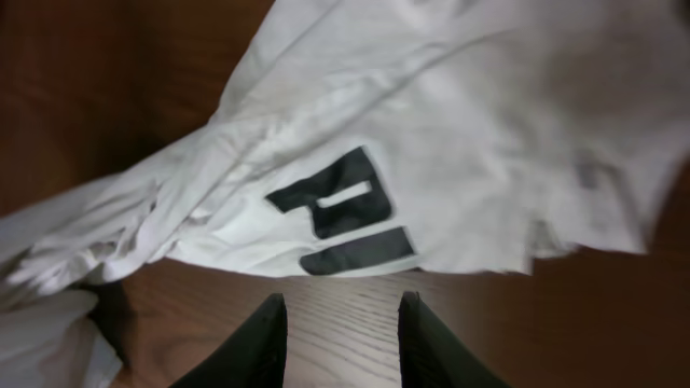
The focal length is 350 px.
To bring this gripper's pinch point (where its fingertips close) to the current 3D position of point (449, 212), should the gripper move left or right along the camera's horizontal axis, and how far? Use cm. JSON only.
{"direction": "right", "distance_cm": 6.6}

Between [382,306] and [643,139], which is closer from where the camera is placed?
[643,139]

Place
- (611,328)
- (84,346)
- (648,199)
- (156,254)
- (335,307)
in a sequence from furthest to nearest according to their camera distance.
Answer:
(84,346) → (156,254) → (335,307) → (611,328) → (648,199)

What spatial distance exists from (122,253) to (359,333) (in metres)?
0.221

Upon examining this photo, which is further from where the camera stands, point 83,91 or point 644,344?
point 83,91

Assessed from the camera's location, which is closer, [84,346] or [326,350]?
[326,350]

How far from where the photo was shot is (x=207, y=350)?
315 millimetres

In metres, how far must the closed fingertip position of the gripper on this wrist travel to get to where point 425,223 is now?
0.138

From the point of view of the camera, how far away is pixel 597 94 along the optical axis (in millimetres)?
199

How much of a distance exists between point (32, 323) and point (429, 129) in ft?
1.245

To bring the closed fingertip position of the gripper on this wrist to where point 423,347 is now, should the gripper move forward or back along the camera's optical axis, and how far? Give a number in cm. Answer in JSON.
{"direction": "back", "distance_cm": 2.7}

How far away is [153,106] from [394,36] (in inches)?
8.97

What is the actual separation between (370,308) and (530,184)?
5.51 inches

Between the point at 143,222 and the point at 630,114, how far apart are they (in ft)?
1.181

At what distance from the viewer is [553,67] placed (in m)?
0.200

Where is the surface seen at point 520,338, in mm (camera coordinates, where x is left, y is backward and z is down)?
(-117, -227, 96)

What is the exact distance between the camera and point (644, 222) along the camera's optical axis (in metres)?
0.199

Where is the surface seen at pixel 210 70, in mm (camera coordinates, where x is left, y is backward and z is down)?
(111, -294, -103)

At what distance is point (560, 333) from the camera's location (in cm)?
21.9

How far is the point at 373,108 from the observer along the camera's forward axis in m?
0.217

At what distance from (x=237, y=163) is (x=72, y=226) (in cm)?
15.5

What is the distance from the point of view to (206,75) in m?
0.296

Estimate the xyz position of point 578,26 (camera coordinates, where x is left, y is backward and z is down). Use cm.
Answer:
(-13.9, -20.3, -9.8)

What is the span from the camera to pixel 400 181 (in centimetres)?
21.9

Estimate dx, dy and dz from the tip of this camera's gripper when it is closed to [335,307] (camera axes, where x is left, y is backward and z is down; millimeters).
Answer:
(4, -174, 54)

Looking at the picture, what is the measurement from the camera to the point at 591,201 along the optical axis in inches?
7.50

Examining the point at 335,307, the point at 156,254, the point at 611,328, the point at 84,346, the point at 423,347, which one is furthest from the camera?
the point at 84,346
